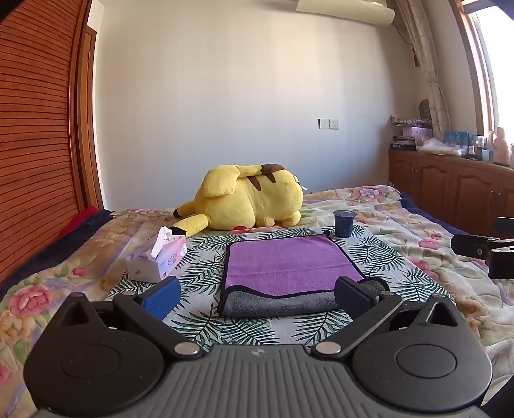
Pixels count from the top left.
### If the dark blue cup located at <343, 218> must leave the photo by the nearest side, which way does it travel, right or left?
right

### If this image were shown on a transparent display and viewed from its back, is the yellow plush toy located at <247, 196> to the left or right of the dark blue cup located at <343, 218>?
right

